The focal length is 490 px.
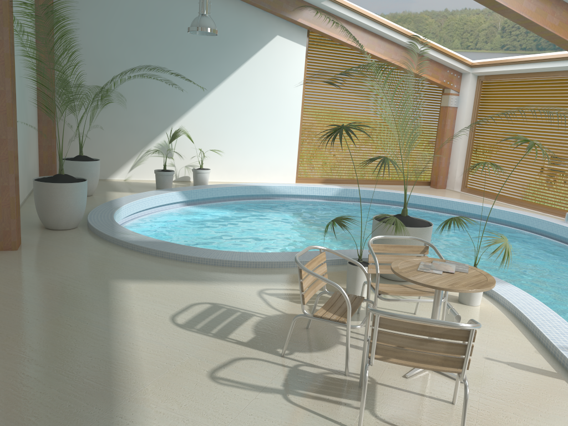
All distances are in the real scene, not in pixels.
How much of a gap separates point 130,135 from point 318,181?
15.5ft

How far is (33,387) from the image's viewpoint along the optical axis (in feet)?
9.71

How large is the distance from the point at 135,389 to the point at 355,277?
242cm

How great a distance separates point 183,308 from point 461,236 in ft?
20.6

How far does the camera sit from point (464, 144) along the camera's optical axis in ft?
42.4

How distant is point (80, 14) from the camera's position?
9855mm

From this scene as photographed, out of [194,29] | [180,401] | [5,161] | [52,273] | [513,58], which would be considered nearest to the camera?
[180,401]

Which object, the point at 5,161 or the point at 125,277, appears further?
the point at 5,161

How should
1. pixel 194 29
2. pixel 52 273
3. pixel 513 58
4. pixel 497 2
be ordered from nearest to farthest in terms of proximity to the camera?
pixel 52 273
pixel 497 2
pixel 194 29
pixel 513 58

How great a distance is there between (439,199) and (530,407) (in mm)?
8391

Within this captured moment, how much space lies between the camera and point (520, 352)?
391 centimetres

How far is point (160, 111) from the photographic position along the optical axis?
35.3 feet

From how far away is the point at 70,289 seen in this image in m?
4.51

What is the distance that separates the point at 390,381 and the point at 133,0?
9.56 metres

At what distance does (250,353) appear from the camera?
358 cm

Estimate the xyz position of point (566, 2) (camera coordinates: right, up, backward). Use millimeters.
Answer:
(4214, 3139, -7335)

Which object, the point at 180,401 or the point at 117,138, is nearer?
the point at 180,401

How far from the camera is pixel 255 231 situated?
827 cm

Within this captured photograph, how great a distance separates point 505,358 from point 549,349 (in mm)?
481

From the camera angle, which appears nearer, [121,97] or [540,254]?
[540,254]

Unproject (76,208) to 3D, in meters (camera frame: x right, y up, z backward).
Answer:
(-2.71, 0.06, -6.43)

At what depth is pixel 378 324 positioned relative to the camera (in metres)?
2.69

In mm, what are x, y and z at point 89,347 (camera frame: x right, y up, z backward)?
(-1380, -952, -3482)
